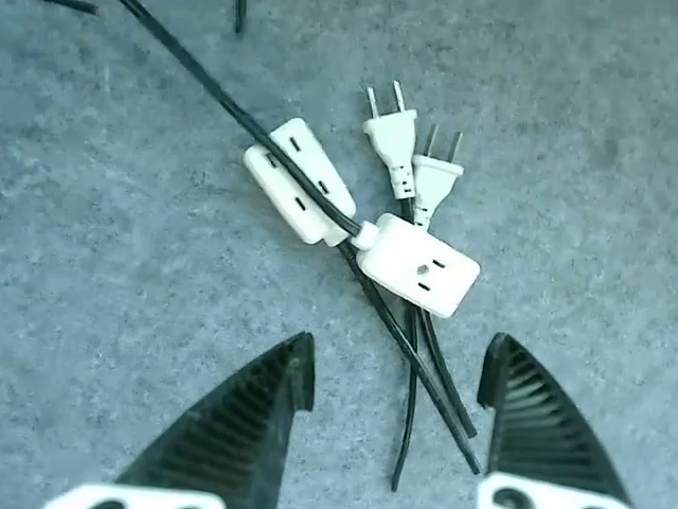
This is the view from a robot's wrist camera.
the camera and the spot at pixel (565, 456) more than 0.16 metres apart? no
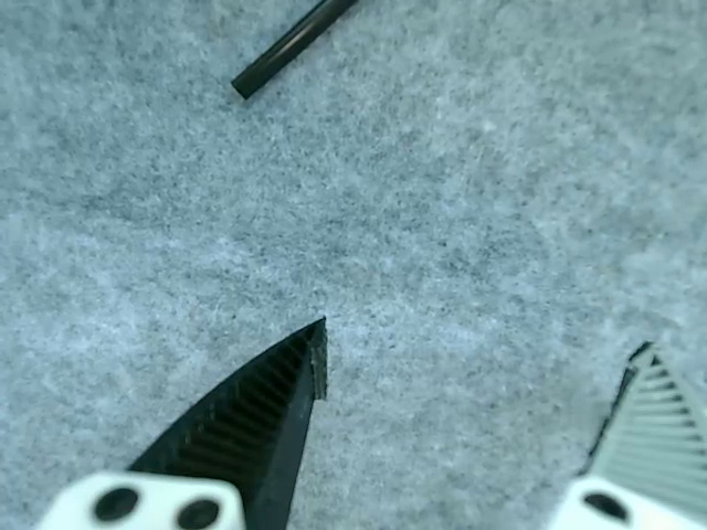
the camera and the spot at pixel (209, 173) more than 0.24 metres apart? no
